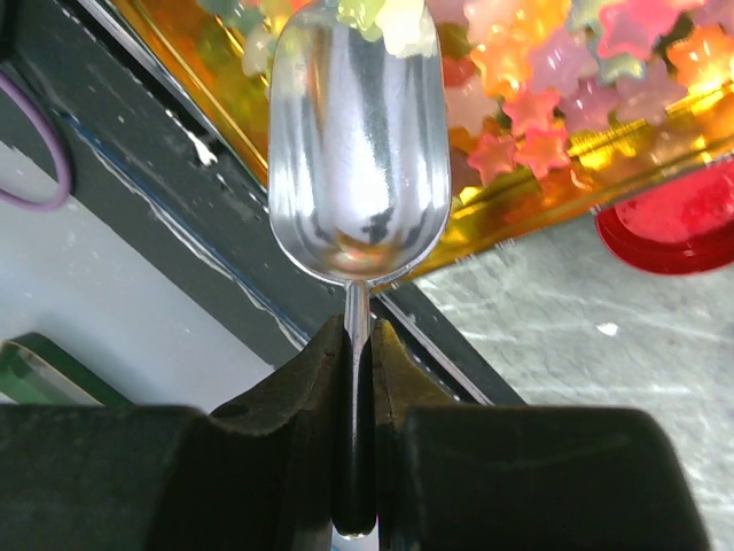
Relative to the camera, pixel [516, 59] sits at a depth of 6.3 inches.
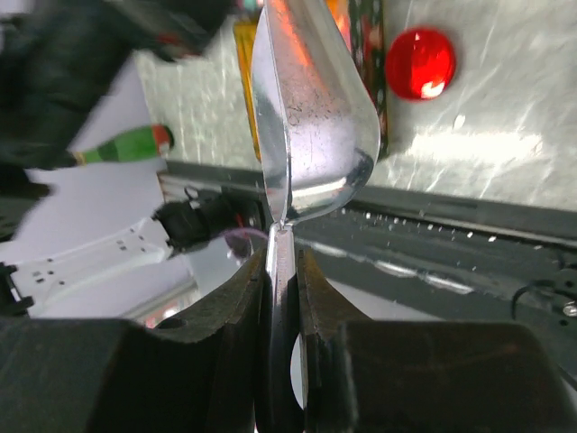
Relative to the camera, pixel [252, 338] sits at a depth of 3.7 inches.
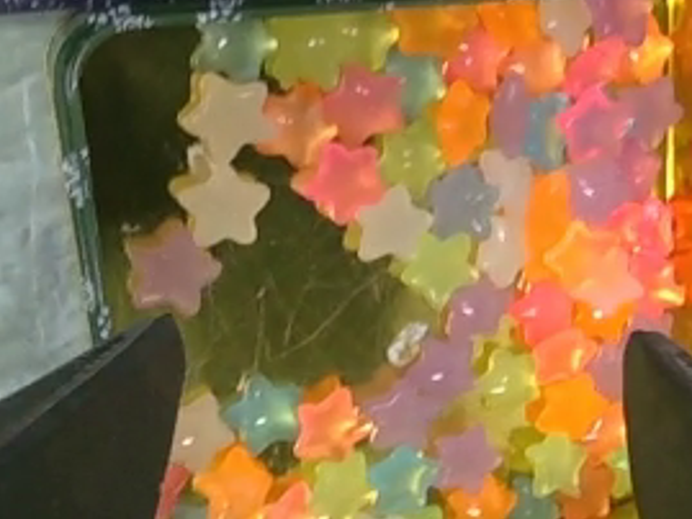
Relative to the camera, pixel [273, 119] sits at a depth of 9.7 inches.
